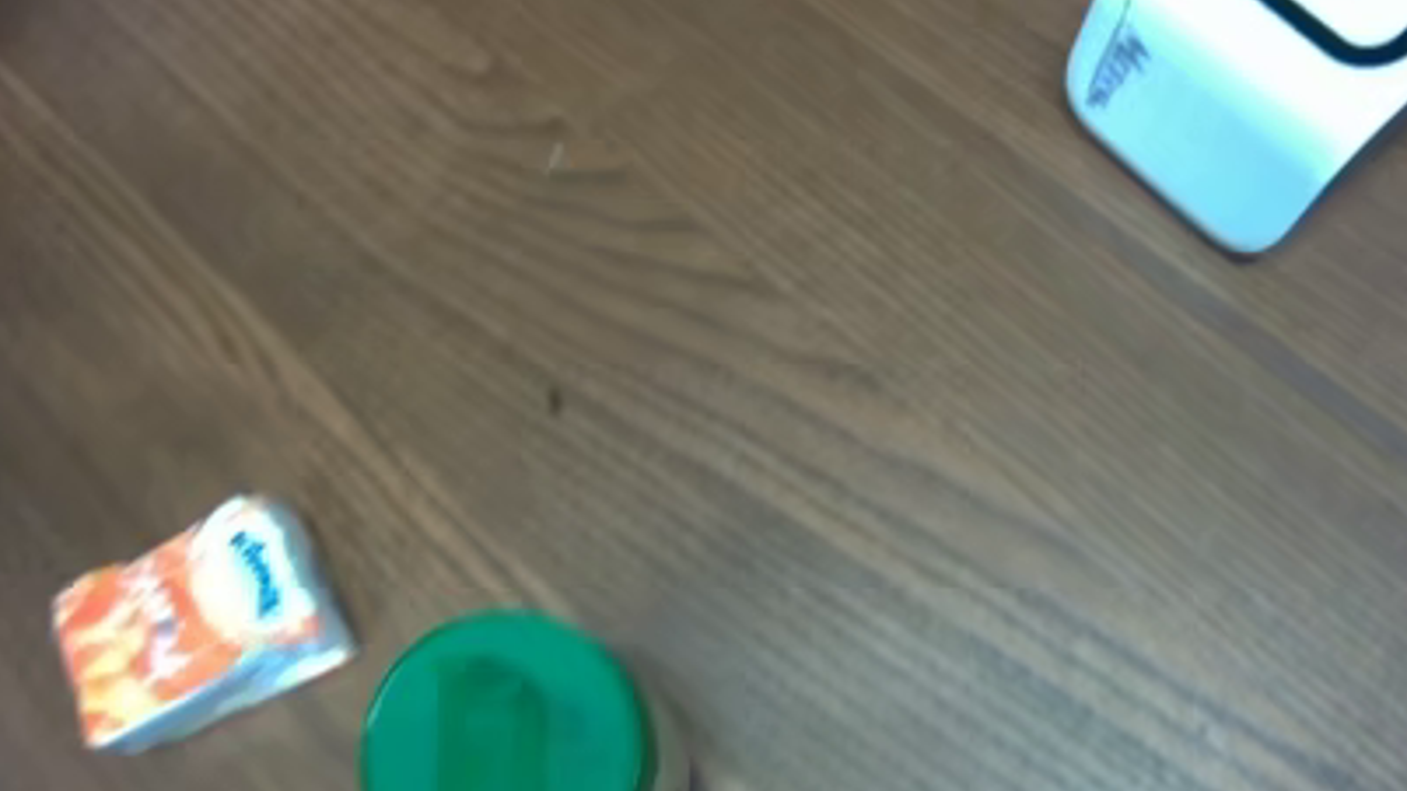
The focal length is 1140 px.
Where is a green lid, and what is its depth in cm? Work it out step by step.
Location: (509, 736)
Endpoints: (362, 756), (652, 756)
Size in the image = 652 - 362 = 290 px
Physical size: about 6.6 cm
Depth = focal length * physical size / size in the image = 1140 * 6.6 / 290 = 25.9 cm
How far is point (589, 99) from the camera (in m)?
0.397
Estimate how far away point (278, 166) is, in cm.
40.1
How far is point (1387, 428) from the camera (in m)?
0.340
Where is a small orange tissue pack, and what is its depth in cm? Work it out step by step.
Location: (197, 628)
Endpoints: (70, 680), (315, 569)
Size in the image = sqrt((315 - 70)^2 + (680 - 569)^2) = 269 px
Physical size: about 7.8 cm
Depth = focal length * physical size / size in the image = 1140 * 7.8 / 269 = 33.1 cm
